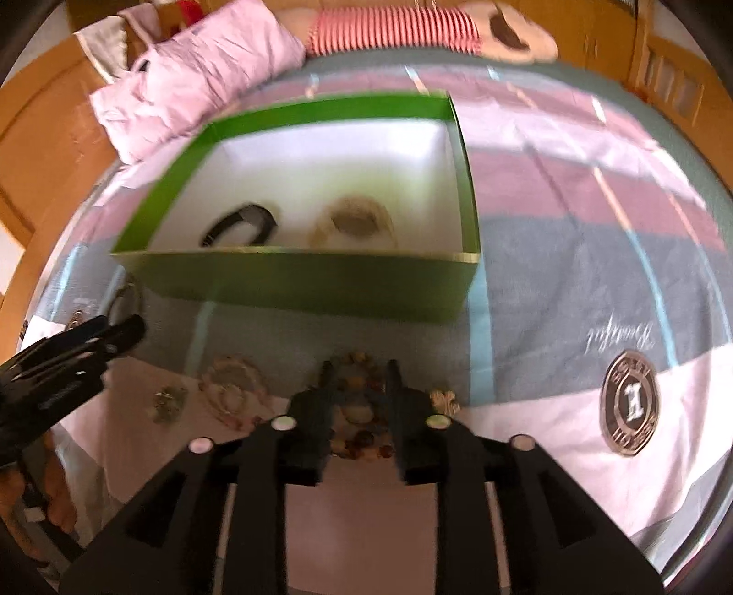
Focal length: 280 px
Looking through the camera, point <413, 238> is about 21.5 cm away.
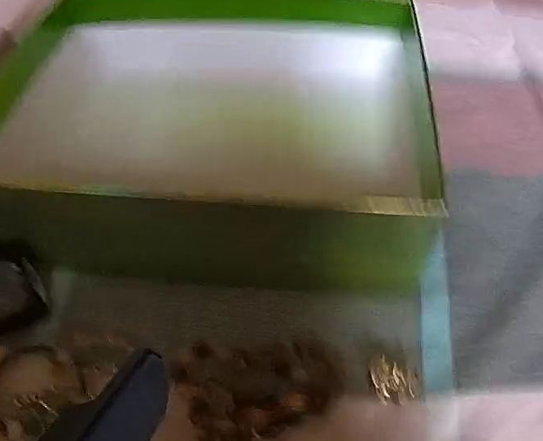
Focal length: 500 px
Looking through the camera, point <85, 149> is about 33.8 cm away.
